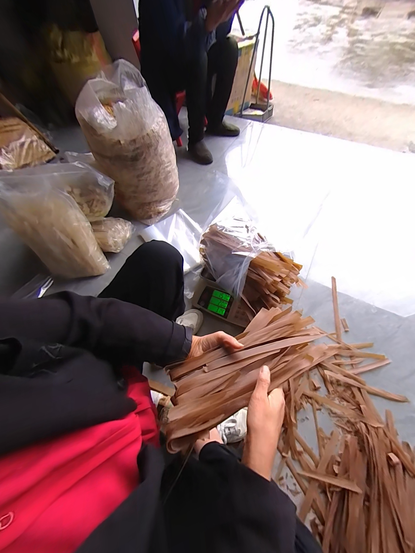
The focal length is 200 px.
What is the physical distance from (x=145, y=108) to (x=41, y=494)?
0.975 m

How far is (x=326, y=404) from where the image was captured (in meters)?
0.653

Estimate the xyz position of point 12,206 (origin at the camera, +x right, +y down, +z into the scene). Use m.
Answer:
(-0.691, -0.247, 0.694)

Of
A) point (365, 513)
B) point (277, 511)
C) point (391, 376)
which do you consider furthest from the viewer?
point (391, 376)

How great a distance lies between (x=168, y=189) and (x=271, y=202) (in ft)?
4.460

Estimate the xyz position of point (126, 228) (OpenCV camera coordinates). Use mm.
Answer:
(-400, -238, 970)

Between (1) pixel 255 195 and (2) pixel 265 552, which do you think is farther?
(1) pixel 255 195

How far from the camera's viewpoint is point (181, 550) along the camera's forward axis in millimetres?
228

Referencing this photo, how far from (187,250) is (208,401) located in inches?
30.35

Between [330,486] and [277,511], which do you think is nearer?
[277,511]

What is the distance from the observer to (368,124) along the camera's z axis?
152.2cm

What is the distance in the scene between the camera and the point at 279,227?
2031mm

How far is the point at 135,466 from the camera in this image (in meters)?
0.239

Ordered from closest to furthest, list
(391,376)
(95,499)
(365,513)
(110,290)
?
(95,499) → (110,290) → (365,513) → (391,376)

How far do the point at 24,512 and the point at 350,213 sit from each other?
1434 millimetres

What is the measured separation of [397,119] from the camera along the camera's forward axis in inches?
59.87

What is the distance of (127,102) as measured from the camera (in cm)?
68.2

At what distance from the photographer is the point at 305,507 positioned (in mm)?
522

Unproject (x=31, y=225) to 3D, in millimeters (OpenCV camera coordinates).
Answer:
(-656, -190, 733)

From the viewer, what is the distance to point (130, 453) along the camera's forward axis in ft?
0.781

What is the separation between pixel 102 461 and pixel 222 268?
0.539m

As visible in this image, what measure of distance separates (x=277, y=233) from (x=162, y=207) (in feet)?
4.540

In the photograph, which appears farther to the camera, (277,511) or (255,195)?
(255,195)
